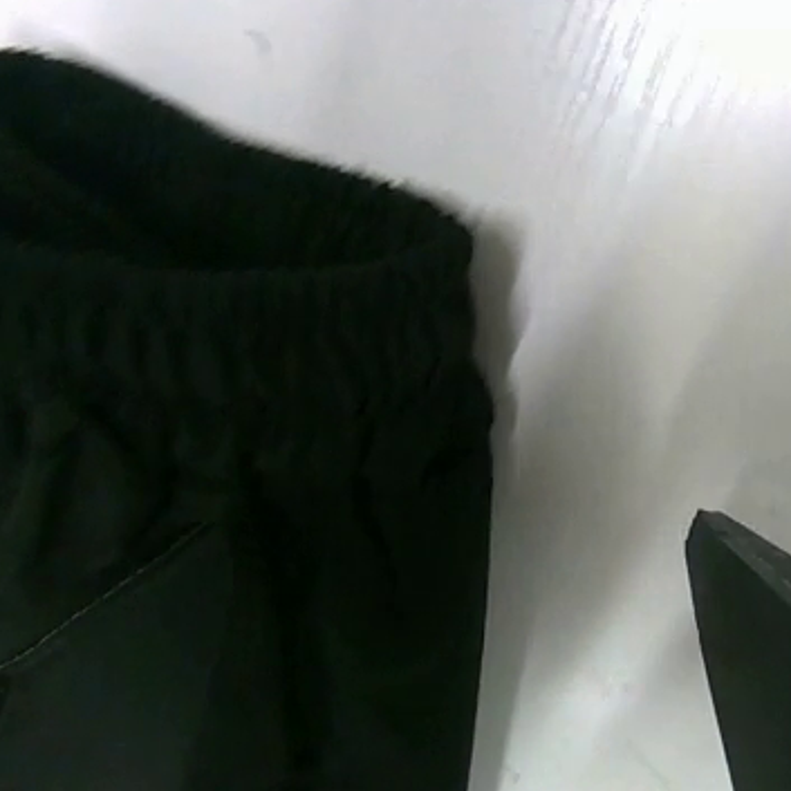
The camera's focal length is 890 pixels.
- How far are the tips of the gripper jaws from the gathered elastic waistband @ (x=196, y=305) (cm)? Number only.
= 6.4
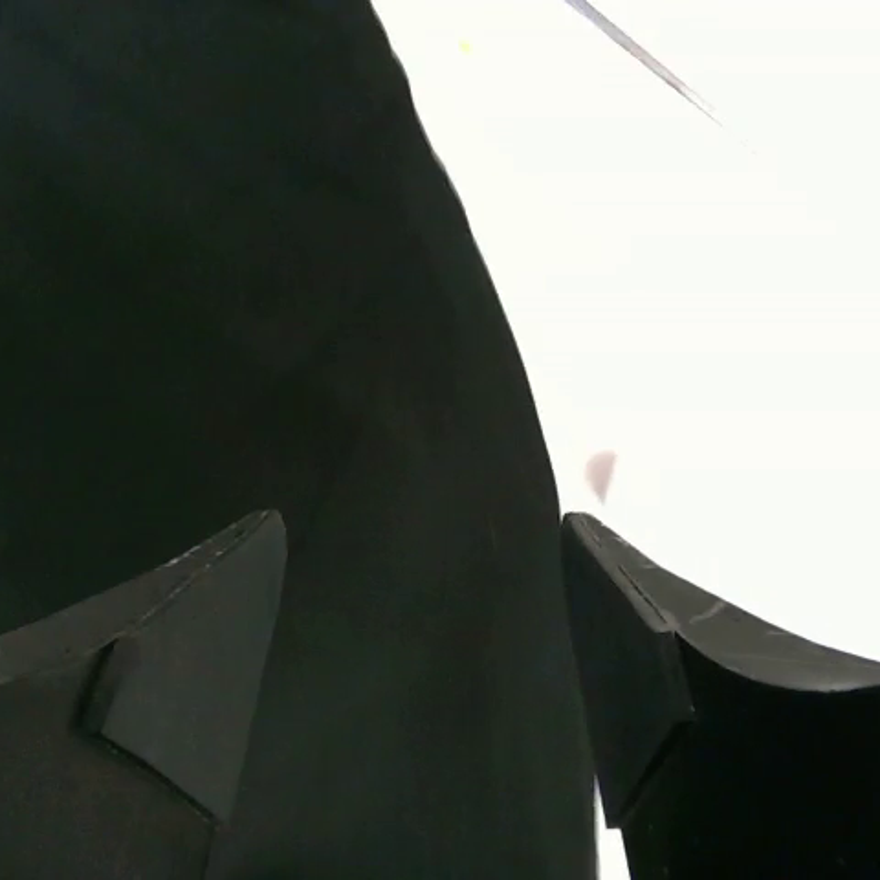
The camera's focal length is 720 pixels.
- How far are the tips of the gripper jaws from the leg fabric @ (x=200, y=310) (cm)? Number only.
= 12.1
